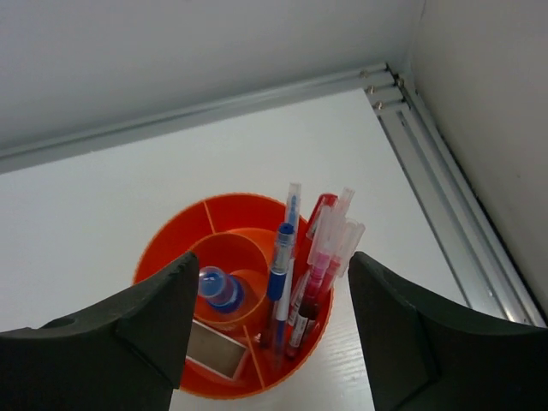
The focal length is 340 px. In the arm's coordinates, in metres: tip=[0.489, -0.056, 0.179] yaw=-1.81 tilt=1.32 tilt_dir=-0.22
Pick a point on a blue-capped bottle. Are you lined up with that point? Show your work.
Blue-capped bottle: at (227, 293)
Where the gripper would land if lowered vertically: (282, 292)
Offset right in the picture: about -0.030 m
Offset up in the picture: about -0.003 m
Picture right, in the arm's axes = (cos(yaw), sin(yaw)) = (cos(-1.81), sin(-1.81)) = (-0.237, -0.972)
Picture up, in the arm's axes = (-sin(yaw), cos(yaw)) = (0.972, -0.237)
Move = offset right * picture right + offset up * picture up = -0.030 * (-0.237, -0.972) + (-0.003) * (0.972, -0.237) = (0.004, 0.030) m
Target = tip + move = (0.489, -0.056) + (0.004, 0.030) = (0.493, -0.026) m
Length of the move = sqrt(0.004^2 + 0.030^2) = 0.030 m
Lined up (within 0.02 m)? 0.030 >= 0.02, so no
